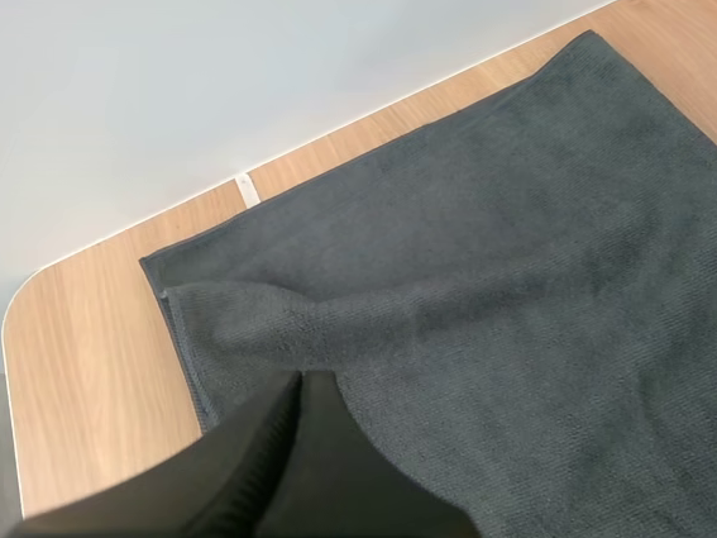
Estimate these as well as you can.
Work out how far the towel seen at (x=487, y=284) is from the camera's viewpoint.
12 in.
Depth check: which is nearer the camera, the surface at (x=20, y=38) or the surface at (x=373, y=106)?
The surface at (x=20, y=38).
Taking depth into account, what's the distance between the towel seen at (x=487, y=284) and the surface at (x=600, y=252)?
3 in.
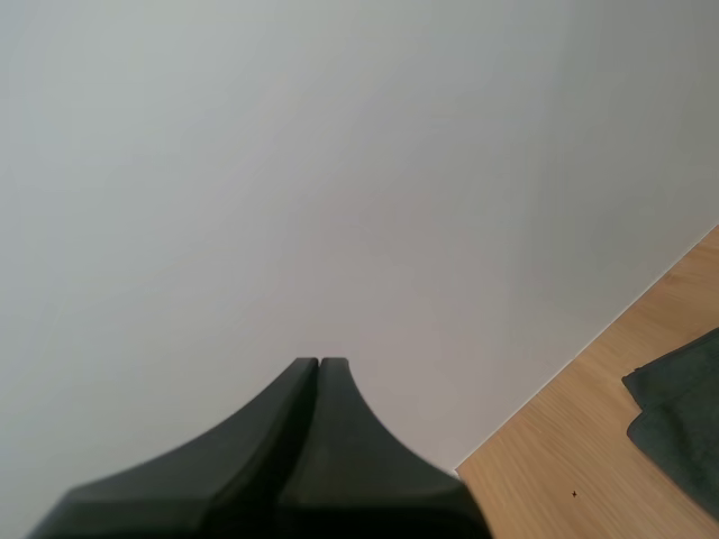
Work out how far the towel seen at (x=685, y=416) is from the camera's viewpoint.
15 in.
Taking depth into account, what's the distance between the surface at (x=551, y=411) and the table seen at (x=562, y=477)?
3 in.
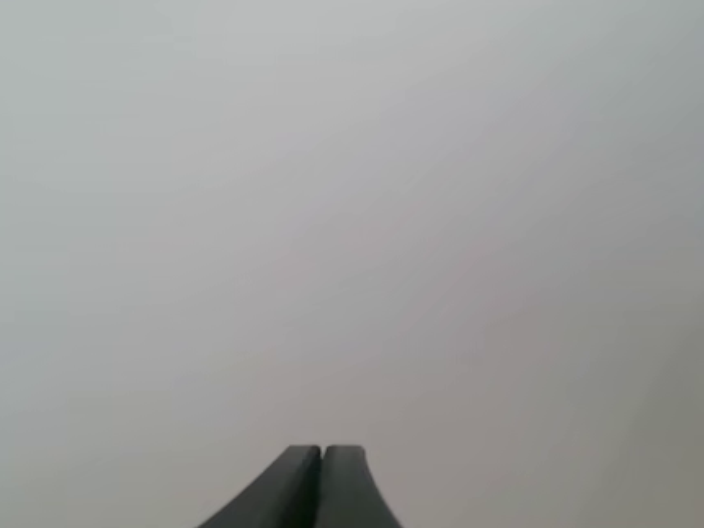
Work out how far the plain white wall seen at (x=430, y=169) is from the camera's viewpoint.
20 in.
Taking depth into account, what's the distance between the surface at (x=48, y=326) and the plain white wall seen at (x=430, y=169)?
14 in.
